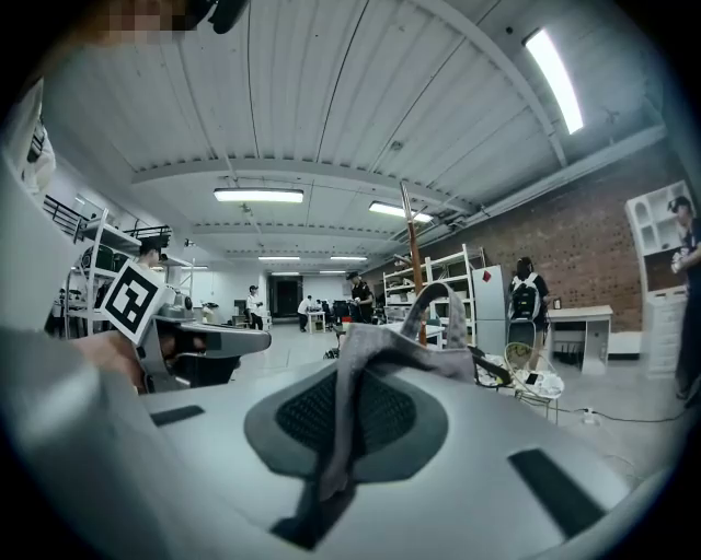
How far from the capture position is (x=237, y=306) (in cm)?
458.2

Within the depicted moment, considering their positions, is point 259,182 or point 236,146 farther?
point 259,182

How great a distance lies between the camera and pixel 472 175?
1.869 meters

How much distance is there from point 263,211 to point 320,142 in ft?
5.653

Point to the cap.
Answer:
[362,346]

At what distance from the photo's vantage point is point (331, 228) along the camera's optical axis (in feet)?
11.762

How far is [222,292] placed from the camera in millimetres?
4465

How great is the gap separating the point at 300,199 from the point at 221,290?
14.933 ft

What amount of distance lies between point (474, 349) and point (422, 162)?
7.439ft

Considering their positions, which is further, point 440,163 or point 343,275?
point 343,275

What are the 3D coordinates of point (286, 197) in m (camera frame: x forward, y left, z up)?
(1.831, 0.818, 1.032)

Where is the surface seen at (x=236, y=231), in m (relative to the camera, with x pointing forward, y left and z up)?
(2.939, 2.427, 1.028)

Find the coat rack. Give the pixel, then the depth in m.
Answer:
(415, 268), 0.639 m

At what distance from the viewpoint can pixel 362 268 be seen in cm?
548.5

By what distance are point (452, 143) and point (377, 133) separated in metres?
0.904

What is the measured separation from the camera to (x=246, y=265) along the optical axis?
4.744m

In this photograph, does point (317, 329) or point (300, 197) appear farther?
point (317, 329)

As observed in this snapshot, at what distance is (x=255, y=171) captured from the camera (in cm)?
149.1

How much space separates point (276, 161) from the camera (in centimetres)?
156.1
